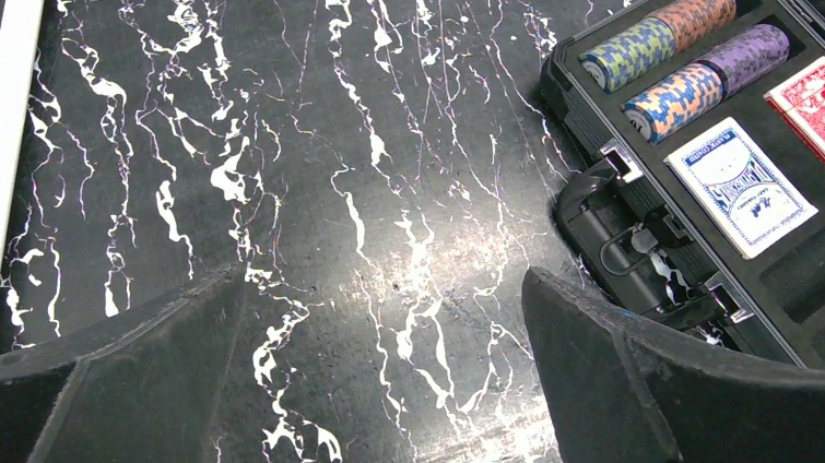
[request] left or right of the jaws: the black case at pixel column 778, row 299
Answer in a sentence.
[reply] For the black case at pixel column 778, row 299, it's right.
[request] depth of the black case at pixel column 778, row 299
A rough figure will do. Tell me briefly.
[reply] Depth: 0.34 m.
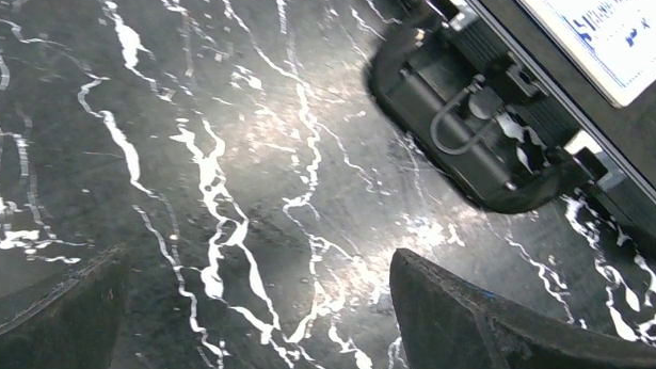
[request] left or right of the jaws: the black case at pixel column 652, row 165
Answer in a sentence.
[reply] For the black case at pixel column 652, row 165, it's right.
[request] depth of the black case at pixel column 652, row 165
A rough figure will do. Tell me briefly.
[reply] Depth: 0.25 m.
